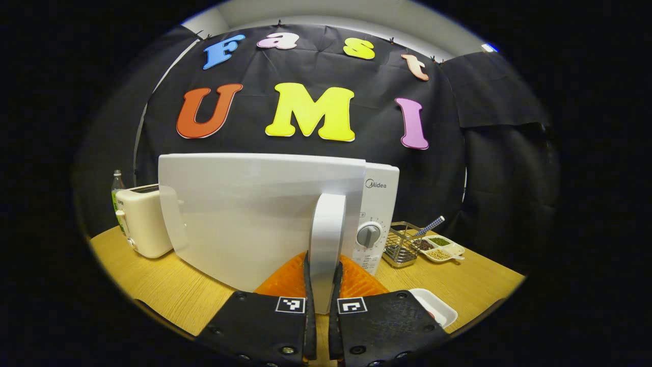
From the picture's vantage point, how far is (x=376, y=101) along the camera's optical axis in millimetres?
636

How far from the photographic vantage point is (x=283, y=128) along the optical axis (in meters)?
0.581

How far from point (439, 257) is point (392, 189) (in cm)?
29.5

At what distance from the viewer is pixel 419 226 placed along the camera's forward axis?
704 millimetres

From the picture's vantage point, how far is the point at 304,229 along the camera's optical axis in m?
0.140

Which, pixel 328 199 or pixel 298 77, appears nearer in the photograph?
pixel 328 199

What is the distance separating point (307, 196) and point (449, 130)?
100.8 centimetres

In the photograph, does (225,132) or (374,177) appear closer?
(374,177)

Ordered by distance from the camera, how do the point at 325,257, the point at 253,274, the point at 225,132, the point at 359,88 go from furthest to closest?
the point at 359,88, the point at 225,132, the point at 253,274, the point at 325,257

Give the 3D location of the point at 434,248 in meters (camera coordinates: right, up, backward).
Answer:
(0.295, -0.195, -0.335)

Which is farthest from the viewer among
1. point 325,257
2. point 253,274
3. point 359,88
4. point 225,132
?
point 359,88

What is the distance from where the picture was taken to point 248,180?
0.448 feet

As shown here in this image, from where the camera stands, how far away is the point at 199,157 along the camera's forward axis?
0.137 metres

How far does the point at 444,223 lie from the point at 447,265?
0.599m

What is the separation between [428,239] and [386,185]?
35.5 centimetres

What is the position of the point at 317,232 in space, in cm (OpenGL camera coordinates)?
(-0.5, -3.7, -10.9)

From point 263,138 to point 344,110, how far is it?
35.5cm

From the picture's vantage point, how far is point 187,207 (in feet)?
0.484

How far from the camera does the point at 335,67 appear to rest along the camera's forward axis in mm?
599

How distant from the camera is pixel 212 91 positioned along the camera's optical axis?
49.9 cm

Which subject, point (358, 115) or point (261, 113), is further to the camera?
point (358, 115)

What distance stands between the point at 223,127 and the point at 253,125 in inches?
5.34

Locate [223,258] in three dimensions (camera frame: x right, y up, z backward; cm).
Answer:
(-13.2, -10.8, -16.1)
